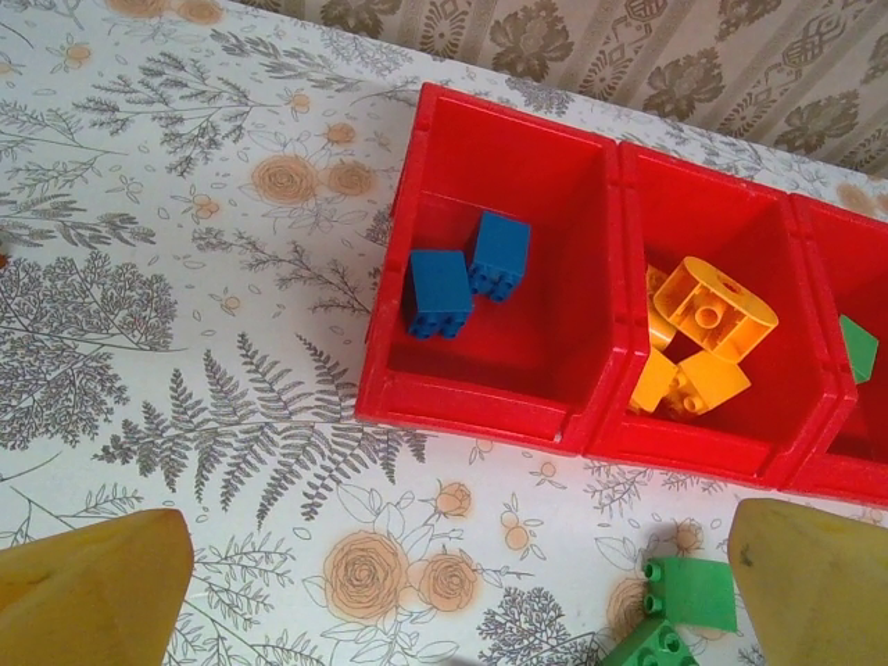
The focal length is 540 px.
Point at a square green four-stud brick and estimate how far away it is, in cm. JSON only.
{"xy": [688, 590], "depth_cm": 27.2}
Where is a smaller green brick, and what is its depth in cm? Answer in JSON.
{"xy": [862, 346], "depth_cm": 36.3}
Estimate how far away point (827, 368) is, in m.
0.286
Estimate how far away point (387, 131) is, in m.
0.384
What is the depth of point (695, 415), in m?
0.319
